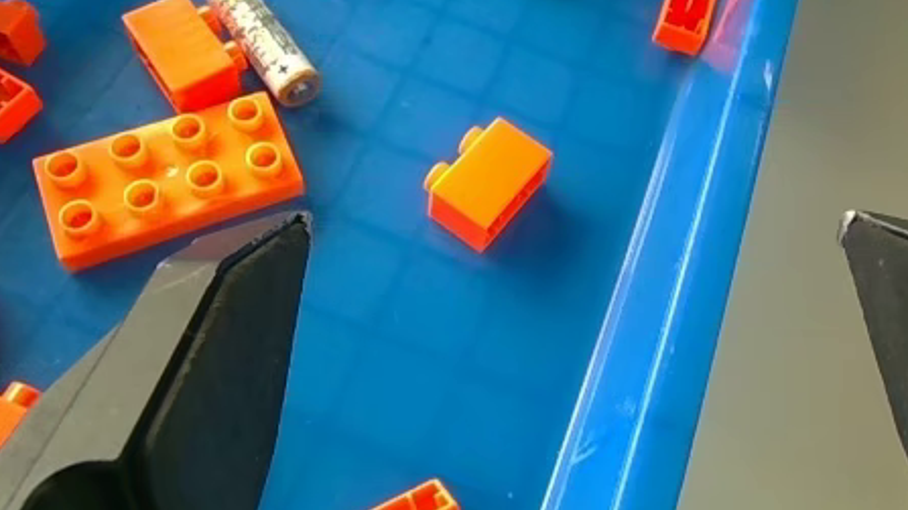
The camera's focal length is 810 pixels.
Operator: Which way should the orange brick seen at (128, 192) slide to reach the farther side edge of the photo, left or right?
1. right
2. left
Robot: 1
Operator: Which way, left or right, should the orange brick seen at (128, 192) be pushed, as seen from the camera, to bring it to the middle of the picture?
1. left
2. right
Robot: 2
